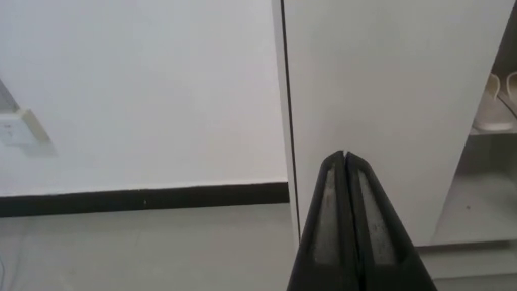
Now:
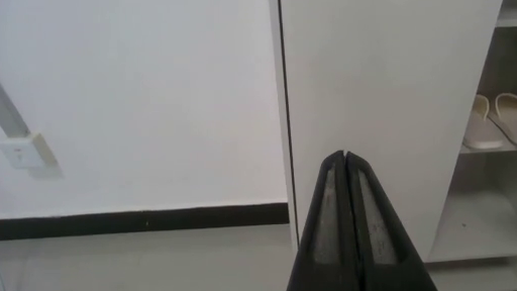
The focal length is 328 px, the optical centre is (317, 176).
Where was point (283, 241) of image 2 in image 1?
[284, 222]
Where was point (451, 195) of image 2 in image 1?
[457, 179]
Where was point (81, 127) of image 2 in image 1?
[72, 104]
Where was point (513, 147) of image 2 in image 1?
out of view
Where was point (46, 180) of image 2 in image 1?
[40, 158]
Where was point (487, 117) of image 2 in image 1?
[497, 97]
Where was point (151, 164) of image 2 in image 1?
[147, 142]
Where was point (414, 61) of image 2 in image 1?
[425, 37]
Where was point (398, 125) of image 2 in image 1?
[405, 107]
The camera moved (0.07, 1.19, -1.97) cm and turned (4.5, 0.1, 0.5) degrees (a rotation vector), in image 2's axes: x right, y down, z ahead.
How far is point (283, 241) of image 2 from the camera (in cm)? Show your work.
Same point in image 1: (284, 222)
Lens distortion: small
Without the rotation = (284, 222) rotated by (-4.5, -0.1, -0.5) degrees = (283, 249)
Parallax in y = 249 - 241 = 8 px, too small to triangulate
Depth: about 78.4 cm
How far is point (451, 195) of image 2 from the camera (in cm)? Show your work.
Same point in image 1: (457, 179)
Lens distortion: small
Without the rotation = (457, 179) rotated by (-4.5, -0.1, -0.5) degrees = (457, 204)
Parallax in y = 204 - 195 = 9 px, too small to triangulate
Depth: about 73.2 cm
